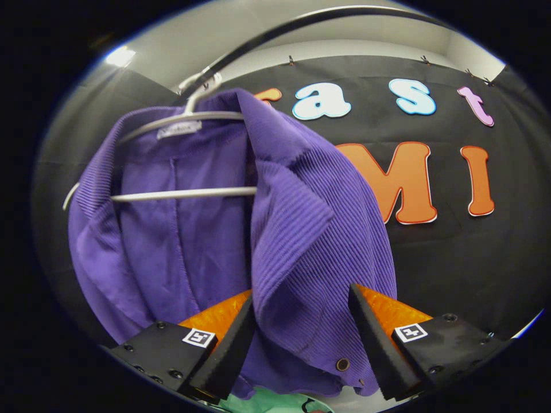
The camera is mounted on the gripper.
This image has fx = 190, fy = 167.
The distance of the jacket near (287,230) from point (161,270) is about 7 in.
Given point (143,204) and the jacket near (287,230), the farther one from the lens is point (143,204).
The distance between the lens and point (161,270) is 7 in.
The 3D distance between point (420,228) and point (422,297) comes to 12 in.
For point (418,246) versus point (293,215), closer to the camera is point (293,215).
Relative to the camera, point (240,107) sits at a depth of 6 in.
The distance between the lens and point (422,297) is 17 in.
